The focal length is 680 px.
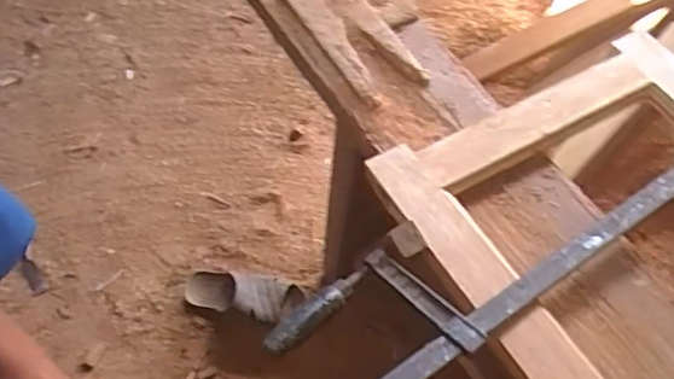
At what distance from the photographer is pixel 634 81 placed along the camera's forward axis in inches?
36.22

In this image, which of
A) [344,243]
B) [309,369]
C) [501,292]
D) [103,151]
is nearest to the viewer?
[501,292]

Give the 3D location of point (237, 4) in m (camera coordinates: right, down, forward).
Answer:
(-0.270, -0.502, 1.837)

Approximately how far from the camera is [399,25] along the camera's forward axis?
0.998 meters

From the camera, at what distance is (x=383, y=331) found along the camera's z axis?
138.2cm

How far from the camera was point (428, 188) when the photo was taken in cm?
82.2

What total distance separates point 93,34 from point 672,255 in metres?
1.474

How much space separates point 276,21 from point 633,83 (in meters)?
0.511

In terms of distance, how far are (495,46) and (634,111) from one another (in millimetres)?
458

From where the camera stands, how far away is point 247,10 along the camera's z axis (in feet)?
5.974

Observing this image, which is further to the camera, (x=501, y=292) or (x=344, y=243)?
(x=344, y=243)

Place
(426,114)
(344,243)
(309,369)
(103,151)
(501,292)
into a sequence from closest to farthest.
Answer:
(501,292)
(426,114)
(344,243)
(309,369)
(103,151)

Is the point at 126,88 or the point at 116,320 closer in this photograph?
the point at 116,320

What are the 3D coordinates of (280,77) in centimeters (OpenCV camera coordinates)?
(-14.5, -28.8, 175.3)

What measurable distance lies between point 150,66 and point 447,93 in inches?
40.17

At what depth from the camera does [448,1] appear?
1.838m

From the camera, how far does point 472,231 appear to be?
0.803m

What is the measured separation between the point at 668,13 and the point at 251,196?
98.0cm

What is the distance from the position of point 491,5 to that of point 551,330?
127.6 cm

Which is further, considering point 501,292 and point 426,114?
point 426,114

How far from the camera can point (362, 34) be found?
0.986m

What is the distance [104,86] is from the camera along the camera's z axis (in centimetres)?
171.3

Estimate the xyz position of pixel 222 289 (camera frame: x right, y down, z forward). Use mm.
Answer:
(-239, 209, 1422)
